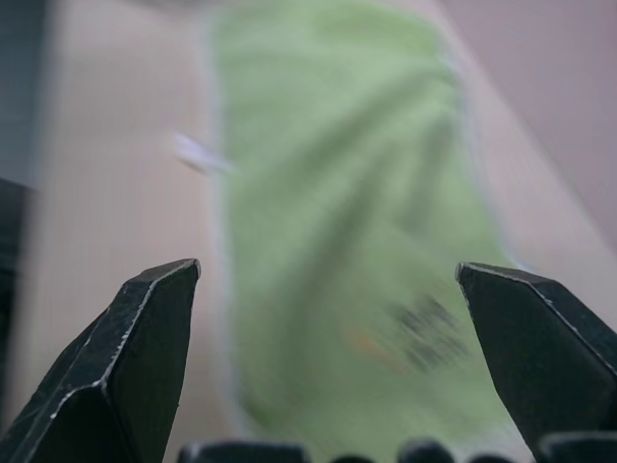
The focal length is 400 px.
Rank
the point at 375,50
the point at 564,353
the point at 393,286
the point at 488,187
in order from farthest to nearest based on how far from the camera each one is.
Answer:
the point at 375,50 > the point at 488,187 > the point at 393,286 > the point at 564,353

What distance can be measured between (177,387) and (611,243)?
32.5 centimetres

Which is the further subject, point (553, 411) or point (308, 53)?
point (308, 53)

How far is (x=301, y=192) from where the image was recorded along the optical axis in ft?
0.891

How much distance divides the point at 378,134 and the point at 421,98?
73 millimetres

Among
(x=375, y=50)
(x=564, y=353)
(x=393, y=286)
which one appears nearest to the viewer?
(x=564, y=353)

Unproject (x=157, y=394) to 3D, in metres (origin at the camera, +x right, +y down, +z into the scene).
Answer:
(-0.027, 0.029, 0.071)

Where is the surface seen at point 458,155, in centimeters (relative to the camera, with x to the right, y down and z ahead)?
(11.9, -6.0, 31.9)

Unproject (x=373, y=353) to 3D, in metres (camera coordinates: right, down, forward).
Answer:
(0.036, 0.066, 0.221)

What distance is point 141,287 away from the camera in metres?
0.073

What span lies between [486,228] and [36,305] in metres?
0.284

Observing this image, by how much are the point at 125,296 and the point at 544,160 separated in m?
0.354

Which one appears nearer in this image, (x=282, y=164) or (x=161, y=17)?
(x=282, y=164)

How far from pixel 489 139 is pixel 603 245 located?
0.377ft

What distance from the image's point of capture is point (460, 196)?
294 mm

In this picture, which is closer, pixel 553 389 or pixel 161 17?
pixel 553 389

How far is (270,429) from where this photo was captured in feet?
0.637

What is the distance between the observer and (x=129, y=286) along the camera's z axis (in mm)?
73

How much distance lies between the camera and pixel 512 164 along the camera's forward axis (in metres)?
0.325

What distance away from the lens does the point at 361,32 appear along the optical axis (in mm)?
393

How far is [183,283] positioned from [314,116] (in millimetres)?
248

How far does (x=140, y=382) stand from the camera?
6.5 cm

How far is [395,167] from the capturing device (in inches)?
11.59
